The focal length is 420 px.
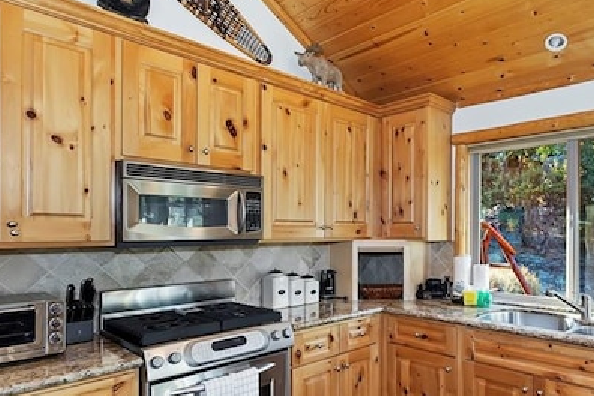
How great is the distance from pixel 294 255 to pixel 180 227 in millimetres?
1187

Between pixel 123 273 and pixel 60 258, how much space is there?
309 millimetres

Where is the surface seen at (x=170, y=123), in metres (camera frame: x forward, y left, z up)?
(2.38, 0.64, 0.38)

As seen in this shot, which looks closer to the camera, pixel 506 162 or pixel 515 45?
pixel 515 45

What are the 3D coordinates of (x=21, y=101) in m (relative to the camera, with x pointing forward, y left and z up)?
(2.00, 1.12, 0.39)

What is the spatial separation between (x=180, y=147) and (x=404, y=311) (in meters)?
1.76

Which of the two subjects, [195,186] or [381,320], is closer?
[195,186]

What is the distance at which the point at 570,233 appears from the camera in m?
2.67

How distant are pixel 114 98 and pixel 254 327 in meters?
1.33

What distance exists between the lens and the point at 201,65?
251 cm

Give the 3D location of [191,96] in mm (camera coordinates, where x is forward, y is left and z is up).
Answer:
(2457, 549, 543)

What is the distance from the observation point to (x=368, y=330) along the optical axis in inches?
112

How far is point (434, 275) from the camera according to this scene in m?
3.39

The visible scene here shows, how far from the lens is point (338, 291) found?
332 cm

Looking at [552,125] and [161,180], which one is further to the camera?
[552,125]

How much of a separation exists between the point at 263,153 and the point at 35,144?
113 cm

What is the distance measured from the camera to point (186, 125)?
2.43 m

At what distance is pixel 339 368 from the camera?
2.67 meters

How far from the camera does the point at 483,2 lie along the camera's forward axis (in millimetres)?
2403

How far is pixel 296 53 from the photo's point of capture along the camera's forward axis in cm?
335

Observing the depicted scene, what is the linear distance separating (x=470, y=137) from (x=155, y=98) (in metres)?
2.25
